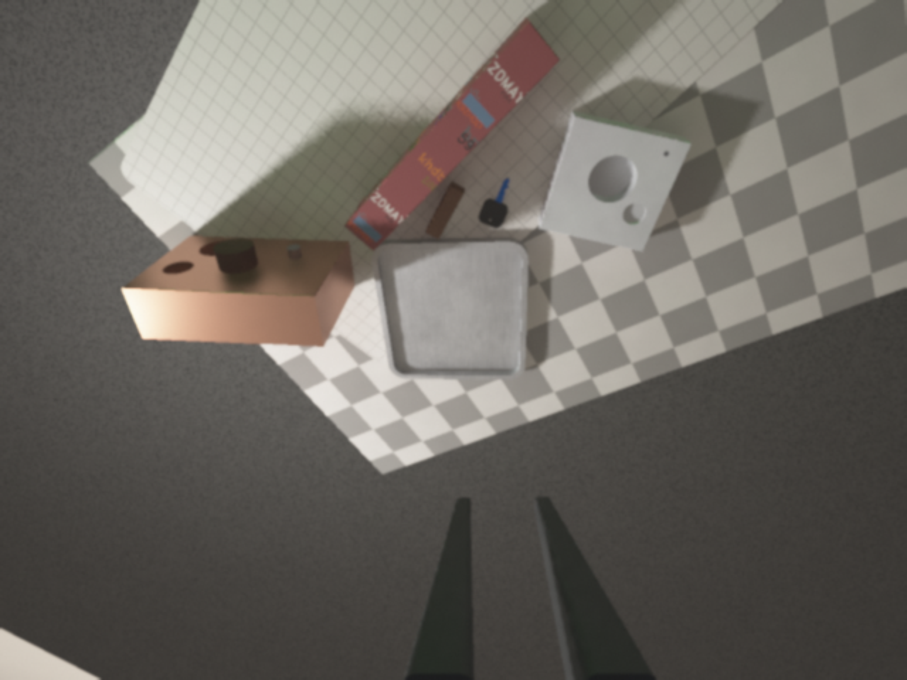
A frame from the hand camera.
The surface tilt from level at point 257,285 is 90°.
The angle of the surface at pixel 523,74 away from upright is 90°.
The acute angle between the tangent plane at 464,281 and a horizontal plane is 0°.
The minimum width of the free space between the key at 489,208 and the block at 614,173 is 1.3 inches.
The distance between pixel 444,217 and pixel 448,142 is 4.2 inches.
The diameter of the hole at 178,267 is 1.1 inches.
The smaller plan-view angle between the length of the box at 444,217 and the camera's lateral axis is 62°.
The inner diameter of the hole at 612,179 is 1.7 inches.
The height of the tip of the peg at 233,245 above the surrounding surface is 0.8 inches.
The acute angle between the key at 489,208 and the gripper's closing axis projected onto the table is 68°.
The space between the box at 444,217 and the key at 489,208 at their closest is 0.9 inches.
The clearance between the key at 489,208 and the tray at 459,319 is 0.5 inches.
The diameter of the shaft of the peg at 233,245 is 1.5 inches.
